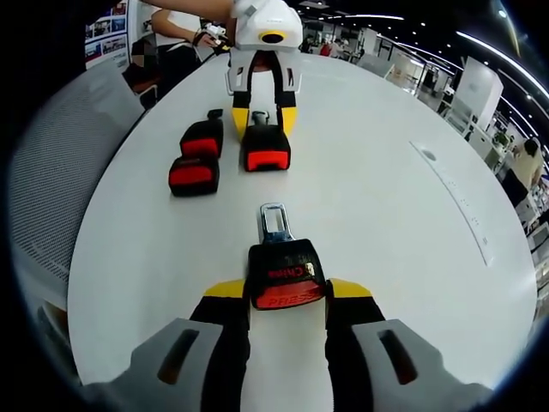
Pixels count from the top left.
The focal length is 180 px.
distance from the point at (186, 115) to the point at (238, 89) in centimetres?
roughly 18.0 centimeters
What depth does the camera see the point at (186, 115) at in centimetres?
roughly 30.2 centimeters
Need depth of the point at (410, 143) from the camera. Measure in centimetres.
roughly 31.3 centimeters
